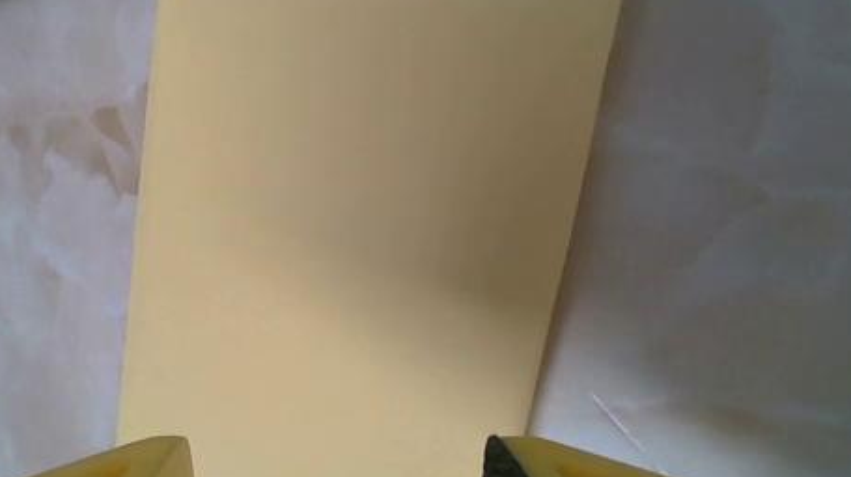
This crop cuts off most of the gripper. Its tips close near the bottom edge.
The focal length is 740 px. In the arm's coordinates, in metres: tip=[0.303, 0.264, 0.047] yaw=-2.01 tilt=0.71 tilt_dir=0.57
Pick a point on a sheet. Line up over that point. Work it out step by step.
Sheet: at (396, 112)
Spot straight below the gripper: (472, 388)
Offset right in the image ~ -0.014 m
Offset up in the image ~ 0.046 m
Image right, in the arm's axes = (cos(yaw), sin(yaw)) = (cos(-2.01), sin(-2.01)) = (-0.425, -0.905)
Image up, in the arm's axes = (-sin(yaw), cos(yaw)) = (0.905, -0.425)
Move = offset right * image right + offset up * image up = -0.014 * (-0.425, -0.905) + 0.046 * (0.905, -0.425) = (0.048, -0.007) m
Goal = tip + move = (0.303, 0.264) + (0.048, -0.007) = (0.351, 0.257) m
Length of the move = sqrt(0.048**2 + (-0.007)**2) = 0.049 m
Already lined up (within 0.02 m)? 0.049 >= 0.02, so no
